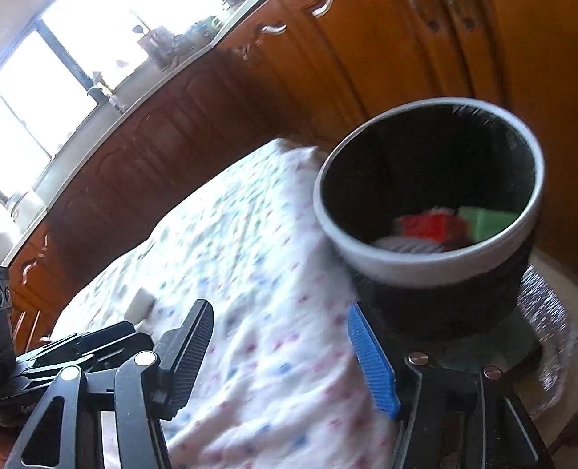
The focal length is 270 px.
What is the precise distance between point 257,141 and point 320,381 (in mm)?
1628

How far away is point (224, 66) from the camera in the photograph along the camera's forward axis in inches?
51.79

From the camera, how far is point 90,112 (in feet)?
4.971

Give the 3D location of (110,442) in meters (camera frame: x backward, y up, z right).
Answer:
(-0.195, -0.241, -0.202)

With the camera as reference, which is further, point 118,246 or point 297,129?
point 118,246

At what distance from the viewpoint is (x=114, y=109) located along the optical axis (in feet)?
5.110

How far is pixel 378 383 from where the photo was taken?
7.9 cm

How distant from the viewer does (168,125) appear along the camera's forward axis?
1.356 metres

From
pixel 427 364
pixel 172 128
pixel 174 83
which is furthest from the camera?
pixel 172 128

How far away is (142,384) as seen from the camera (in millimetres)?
61

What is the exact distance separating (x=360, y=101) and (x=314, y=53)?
0.194 meters

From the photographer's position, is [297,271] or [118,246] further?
[118,246]

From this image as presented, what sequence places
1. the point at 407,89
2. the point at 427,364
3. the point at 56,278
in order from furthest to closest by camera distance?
the point at 56,278
the point at 407,89
the point at 427,364

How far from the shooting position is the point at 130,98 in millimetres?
1527

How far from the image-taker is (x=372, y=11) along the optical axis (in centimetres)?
38.5

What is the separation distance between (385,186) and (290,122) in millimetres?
1150

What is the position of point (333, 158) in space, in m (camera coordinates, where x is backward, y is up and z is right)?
(-0.261, 0.075, 0.044)

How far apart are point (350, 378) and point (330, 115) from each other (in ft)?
3.058

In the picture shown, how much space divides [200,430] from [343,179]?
25.8cm

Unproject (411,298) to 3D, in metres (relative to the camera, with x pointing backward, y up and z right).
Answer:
(-0.173, -0.044, 0.085)

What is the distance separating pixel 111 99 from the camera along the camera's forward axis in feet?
4.686

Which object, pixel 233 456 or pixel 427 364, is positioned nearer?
pixel 427 364

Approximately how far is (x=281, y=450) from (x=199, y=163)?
1.598 meters
